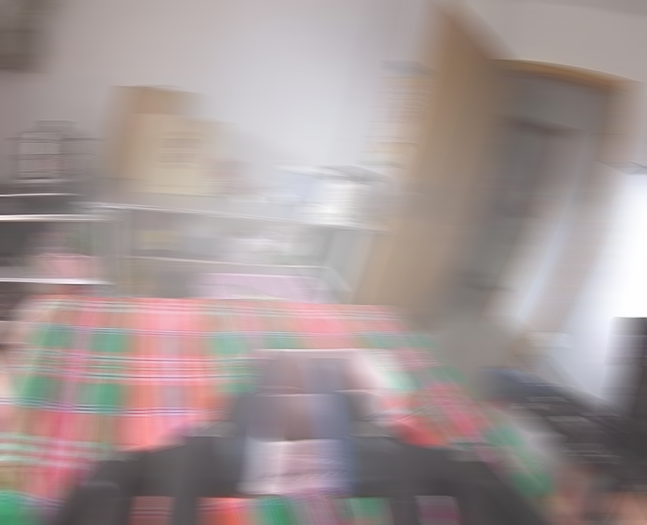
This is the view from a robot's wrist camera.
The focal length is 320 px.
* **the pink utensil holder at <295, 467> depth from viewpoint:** 0.27 metres
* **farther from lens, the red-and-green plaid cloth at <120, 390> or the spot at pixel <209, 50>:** the spot at pixel <209, 50>
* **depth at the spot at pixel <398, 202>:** 1.45 metres
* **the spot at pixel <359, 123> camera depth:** 1.66 metres
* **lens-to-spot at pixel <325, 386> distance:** 0.10 metres
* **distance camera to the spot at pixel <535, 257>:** 2.44 metres
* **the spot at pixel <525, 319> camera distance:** 2.50 metres
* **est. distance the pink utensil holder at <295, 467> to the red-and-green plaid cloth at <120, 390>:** 0.25 metres
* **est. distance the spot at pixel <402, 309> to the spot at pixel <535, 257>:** 1.61 metres
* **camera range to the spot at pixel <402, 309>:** 1.90 metres
